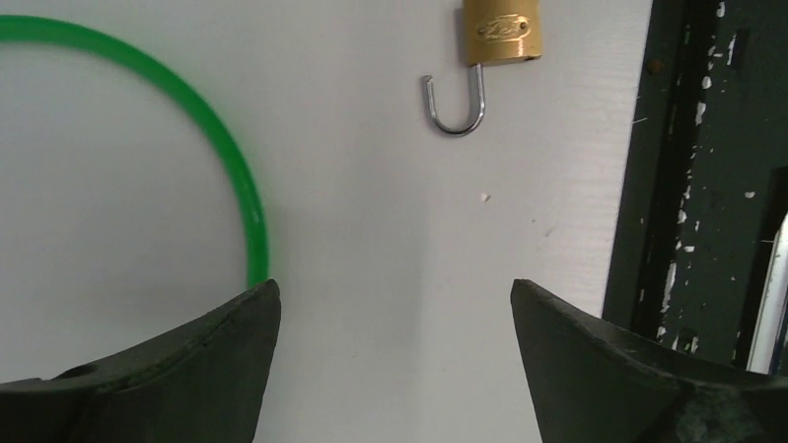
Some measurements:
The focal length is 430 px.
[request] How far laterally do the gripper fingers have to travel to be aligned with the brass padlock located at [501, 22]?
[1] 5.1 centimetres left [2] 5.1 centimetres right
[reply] 2
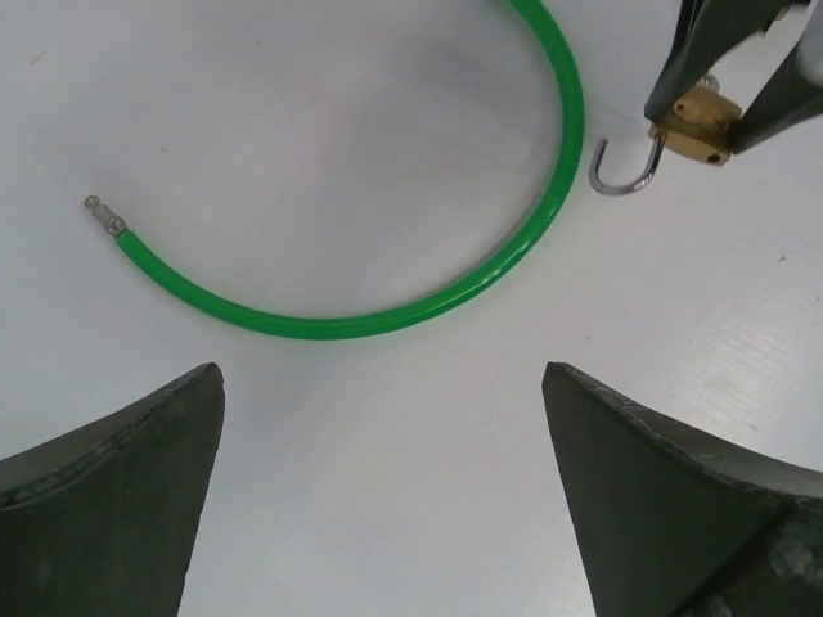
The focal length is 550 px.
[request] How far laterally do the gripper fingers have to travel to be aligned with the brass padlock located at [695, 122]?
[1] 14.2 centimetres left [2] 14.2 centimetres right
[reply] 2
